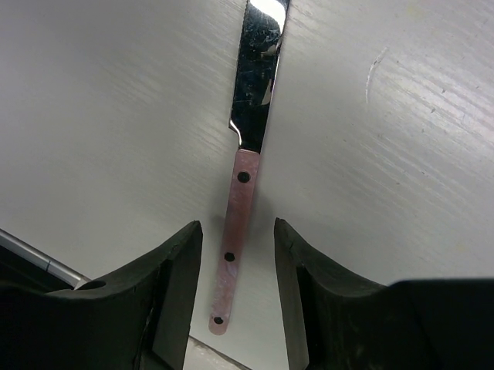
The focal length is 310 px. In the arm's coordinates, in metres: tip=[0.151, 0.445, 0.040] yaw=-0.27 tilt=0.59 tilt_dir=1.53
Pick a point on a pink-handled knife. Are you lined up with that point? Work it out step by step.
Pink-handled knife: pixel (239, 207)
Spot straight below the gripper: (240, 220)
Offset right in the picture ≈ 0.000 m
Offset up in the picture ≈ 0.007 m
Picture right, in the arm's axes = (cos(yaw), sin(yaw)) = (cos(-0.27), sin(-0.27)) = (0.964, -0.267)
Picture up, in the arm's axes = (-sin(yaw), cos(yaw)) = (0.267, 0.964)
Move = offset right × picture right + offset up × picture up = 0.000 × (0.964, -0.267) + 0.007 × (0.267, 0.964) = (0.002, 0.007) m
New position = tip + move = (0.151, 0.445) + (0.002, 0.007) = (0.153, 0.452) m
Distance to move = √(0.002² + 0.007²) = 0.007 m
Lined up (within 0.02 m)? 0.007 < 0.02, so yes
